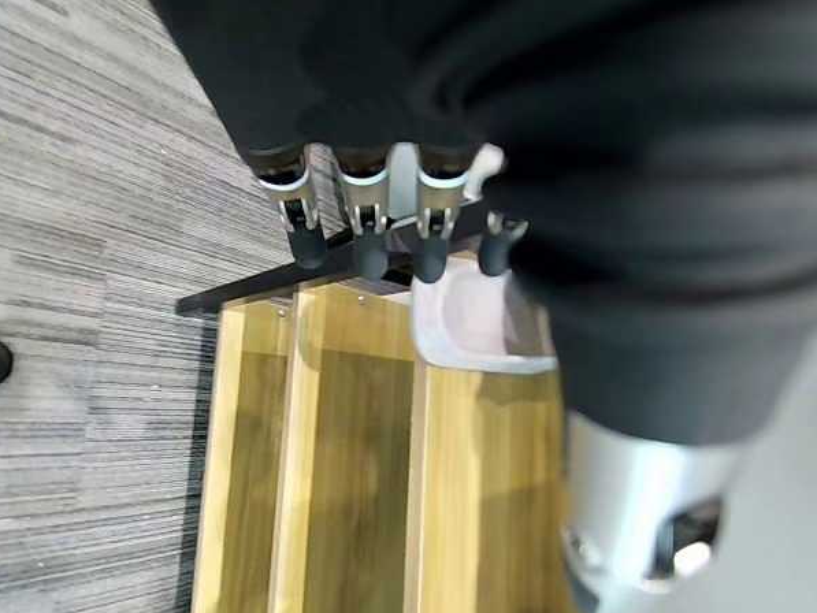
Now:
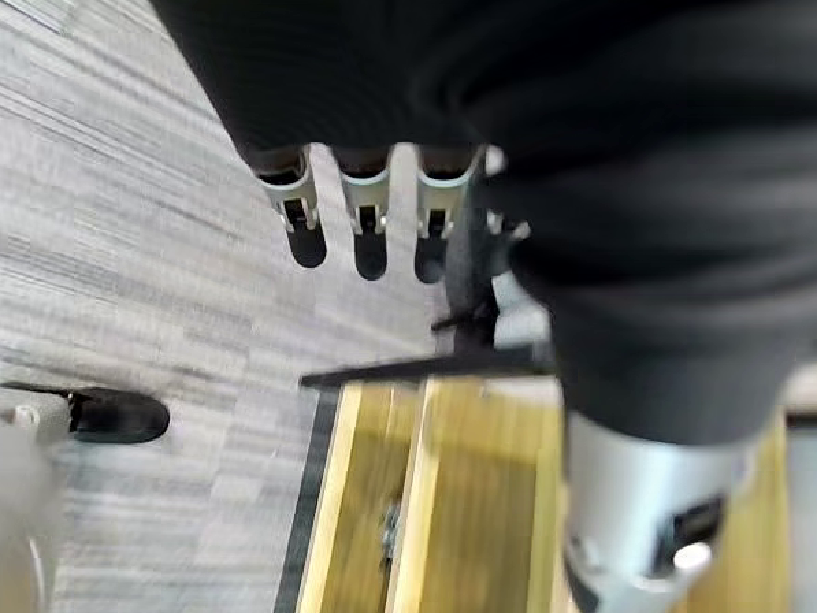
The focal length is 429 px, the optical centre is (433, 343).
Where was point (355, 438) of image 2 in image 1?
[243, 359]
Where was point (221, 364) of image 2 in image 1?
[70, 292]
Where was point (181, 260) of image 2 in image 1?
out of view
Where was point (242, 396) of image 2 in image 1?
[105, 326]
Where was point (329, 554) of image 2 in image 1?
[228, 475]
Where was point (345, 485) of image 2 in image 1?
[237, 407]
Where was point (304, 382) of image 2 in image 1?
[181, 306]
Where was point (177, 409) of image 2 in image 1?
[22, 348]
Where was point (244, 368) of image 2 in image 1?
[102, 296]
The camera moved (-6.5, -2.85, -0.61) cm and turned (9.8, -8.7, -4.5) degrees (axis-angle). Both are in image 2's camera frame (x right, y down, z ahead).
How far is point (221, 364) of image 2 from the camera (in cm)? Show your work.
Match in image 1: (70, 292)
Lens distortion: small
Corrected for the turn = (70, 292) rotated by (-9.8, 8.7, 4.5) degrees = (174, 344)
Parallax in x = 174 - 221 = -47 px
Pixels from centre = 174 - 433 = -259 px
Depth = (focal length * move right - pixels from centre * move ahead) / parallax = (429 * (-6.5) - (-259) * (-0.61)) / (-47) = (-2788.5 - 157.99) / (-47) = -2946.49 / (-47) = 62.7 cm
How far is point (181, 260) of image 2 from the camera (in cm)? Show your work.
Match in image 1: out of view, so can't triangulate
Estimated depth ~ 60.8 cm
